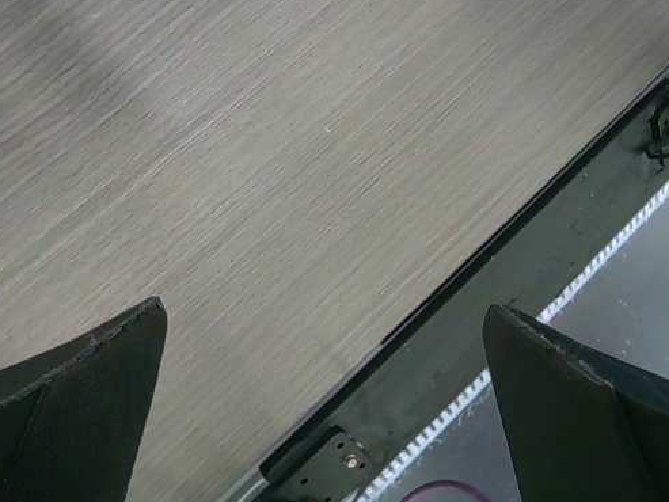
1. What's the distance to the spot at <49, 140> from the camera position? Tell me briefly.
Relative to the camera, the spot at <49, 140> sits at a depth of 26 centimeters.
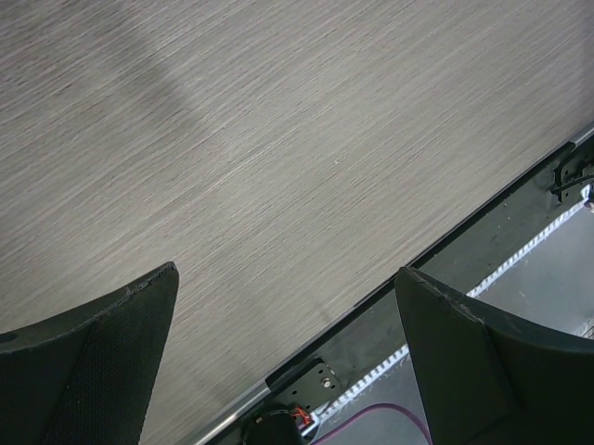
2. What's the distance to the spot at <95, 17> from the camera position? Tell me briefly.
Relative to the camera, the spot at <95, 17> sits at a depth of 23 centimeters.
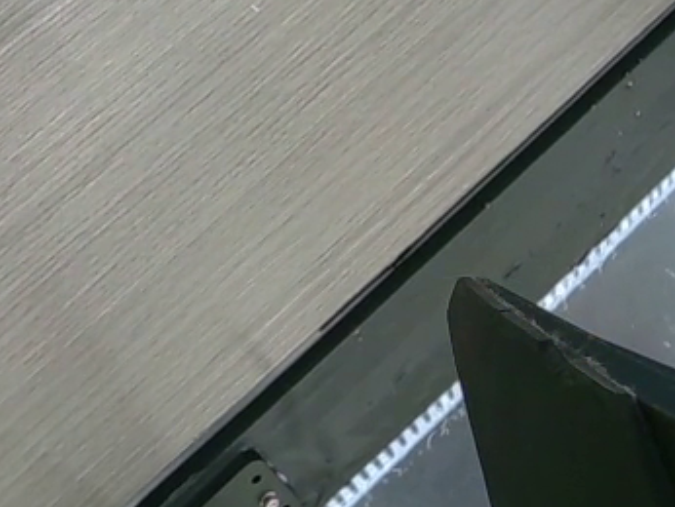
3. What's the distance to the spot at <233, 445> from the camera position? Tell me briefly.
Relative to the camera, the spot at <233, 445> sits at a depth of 42 centimeters.
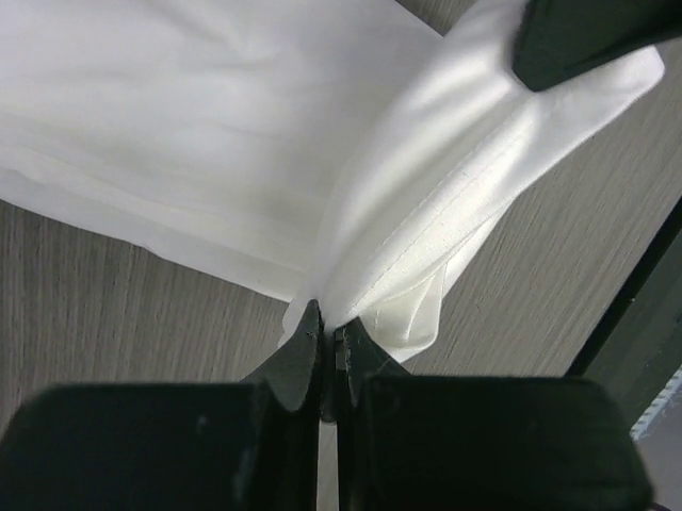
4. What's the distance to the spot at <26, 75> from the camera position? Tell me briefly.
Relative to the camera, the spot at <26, 75> sits at a depth of 16 centimeters.
